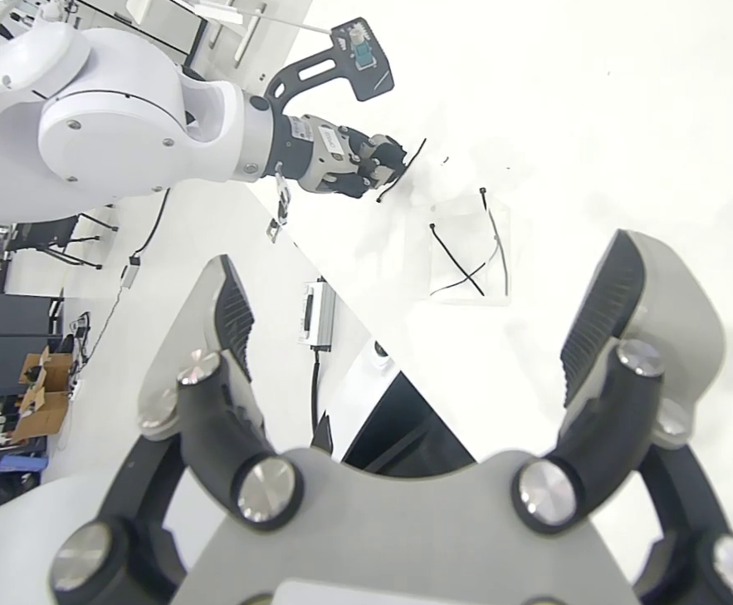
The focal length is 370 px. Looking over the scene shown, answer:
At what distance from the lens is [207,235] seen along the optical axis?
101.11 inches

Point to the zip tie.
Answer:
(418, 150)

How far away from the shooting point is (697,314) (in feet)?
0.230

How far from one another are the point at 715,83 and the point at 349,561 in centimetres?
34.1

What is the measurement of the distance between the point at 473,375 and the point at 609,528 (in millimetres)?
134

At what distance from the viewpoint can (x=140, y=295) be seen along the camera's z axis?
11.045 feet

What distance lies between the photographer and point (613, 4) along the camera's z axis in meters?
0.250

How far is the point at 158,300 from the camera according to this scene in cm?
304.2

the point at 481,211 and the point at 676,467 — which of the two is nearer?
the point at 676,467

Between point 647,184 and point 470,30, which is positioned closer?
point 647,184

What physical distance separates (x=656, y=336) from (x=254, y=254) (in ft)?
7.070

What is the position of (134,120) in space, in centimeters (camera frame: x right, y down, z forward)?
(-13.9, -11.1, 22.5)

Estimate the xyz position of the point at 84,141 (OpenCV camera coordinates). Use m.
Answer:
(-0.165, -0.098, 0.227)

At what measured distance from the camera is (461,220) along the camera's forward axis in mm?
358

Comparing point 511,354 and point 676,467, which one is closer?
point 676,467

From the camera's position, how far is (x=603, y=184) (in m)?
0.261

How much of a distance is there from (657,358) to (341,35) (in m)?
0.308

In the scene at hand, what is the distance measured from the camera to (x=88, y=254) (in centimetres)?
448.6
